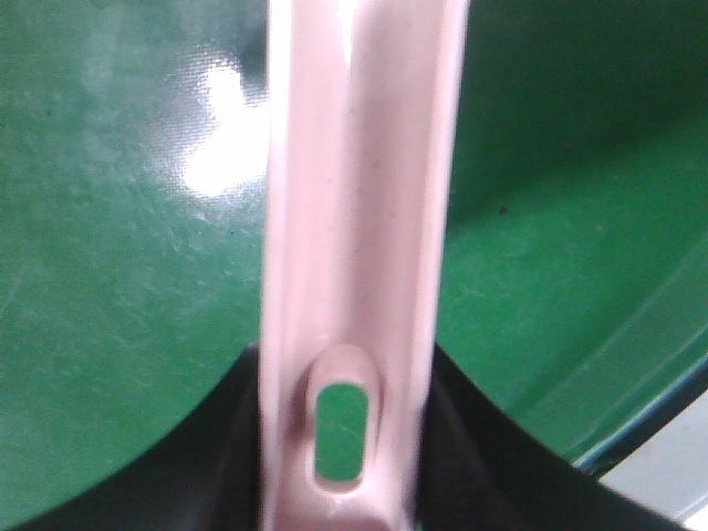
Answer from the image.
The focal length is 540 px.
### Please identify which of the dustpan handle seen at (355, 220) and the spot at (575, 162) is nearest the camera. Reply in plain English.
The dustpan handle seen at (355, 220), I think.

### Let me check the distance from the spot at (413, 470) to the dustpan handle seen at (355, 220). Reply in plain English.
Somewhere around 0.052 meters.

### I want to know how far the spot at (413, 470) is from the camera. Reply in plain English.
That's 0.071 meters.

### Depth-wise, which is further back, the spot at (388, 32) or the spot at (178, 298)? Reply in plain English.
The farther one is the spot at (178, 298).

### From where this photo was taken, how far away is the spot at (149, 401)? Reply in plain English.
Around 0.225 meters.

